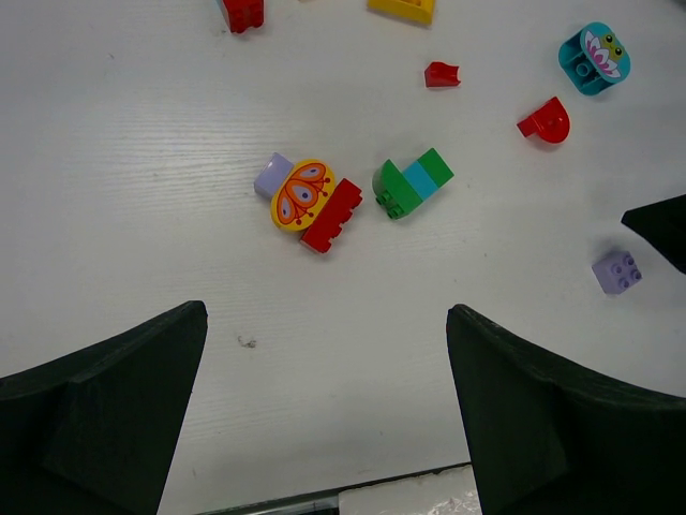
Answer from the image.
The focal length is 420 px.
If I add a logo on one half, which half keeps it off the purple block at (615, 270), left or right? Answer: left
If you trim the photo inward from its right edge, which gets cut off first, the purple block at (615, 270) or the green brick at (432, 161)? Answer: the purple block
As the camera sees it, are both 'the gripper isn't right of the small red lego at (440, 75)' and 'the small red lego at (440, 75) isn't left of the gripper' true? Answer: yes
